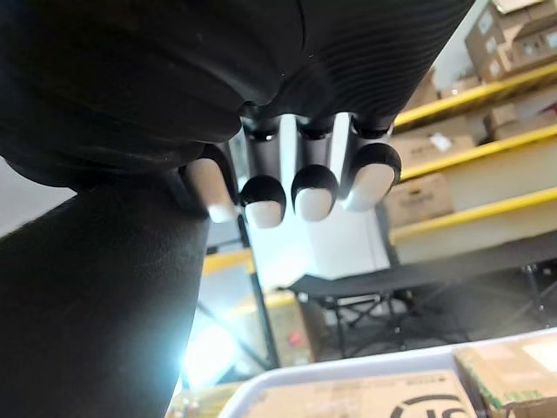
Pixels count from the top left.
the spot at (328, 173) depth from viewpoint: 11 centimeters
closer one (the spot at (378, 128), the spot at (20, 165)): the spot at (20, 165)
3D distance between the spot at (383, 76) and the spot at (102, 342): 10 centimeters
the spot at (32, 167) z distance from camera: 6 centimeters
the spot at (341, 135) range from camera: 11 centimeters
